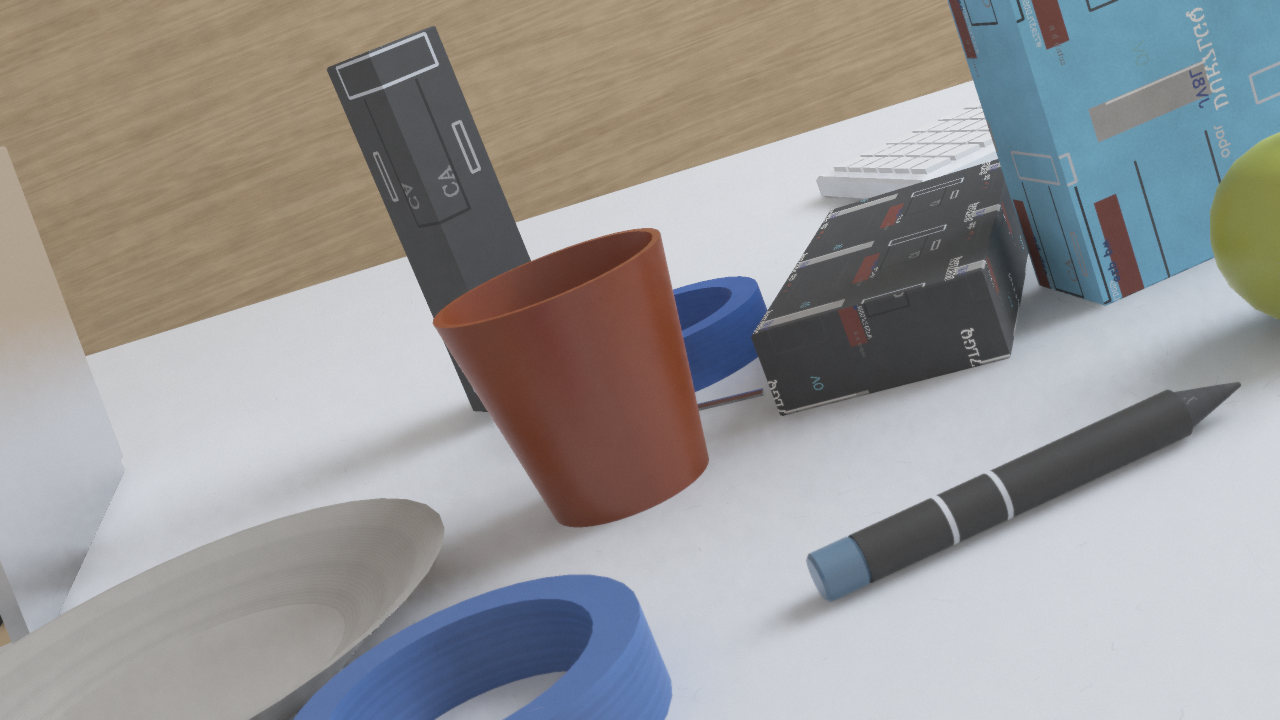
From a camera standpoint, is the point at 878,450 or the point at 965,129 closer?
the point at 878,450

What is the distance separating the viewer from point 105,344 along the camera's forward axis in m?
3.384

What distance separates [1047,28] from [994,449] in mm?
160

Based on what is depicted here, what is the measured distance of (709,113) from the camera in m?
3.434

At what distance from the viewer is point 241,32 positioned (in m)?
3.276

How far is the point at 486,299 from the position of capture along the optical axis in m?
0.583

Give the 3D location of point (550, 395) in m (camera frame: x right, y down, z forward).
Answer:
(-0.030, 0.012, 0.525)

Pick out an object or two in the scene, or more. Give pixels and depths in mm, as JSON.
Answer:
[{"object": "box", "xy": [430, 169], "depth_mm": 703}, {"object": "marker", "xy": [1010, 489], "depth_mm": 422}]

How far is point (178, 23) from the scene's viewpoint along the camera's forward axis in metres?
3.256

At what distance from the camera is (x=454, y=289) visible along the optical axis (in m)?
0.723

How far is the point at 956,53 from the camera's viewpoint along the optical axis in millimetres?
3472

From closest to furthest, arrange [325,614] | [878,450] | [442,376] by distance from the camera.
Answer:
[878,450], [325,614], [442,376]

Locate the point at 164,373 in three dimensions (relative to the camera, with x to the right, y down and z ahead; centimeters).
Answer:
(-39.1, 1.1, 126.5)

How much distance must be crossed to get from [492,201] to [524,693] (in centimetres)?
33.1

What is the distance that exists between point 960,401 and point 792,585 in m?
0.121

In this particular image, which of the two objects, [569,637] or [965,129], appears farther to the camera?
[965,129]

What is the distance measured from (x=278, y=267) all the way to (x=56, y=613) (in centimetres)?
277.2

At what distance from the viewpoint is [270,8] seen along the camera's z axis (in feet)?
10.735
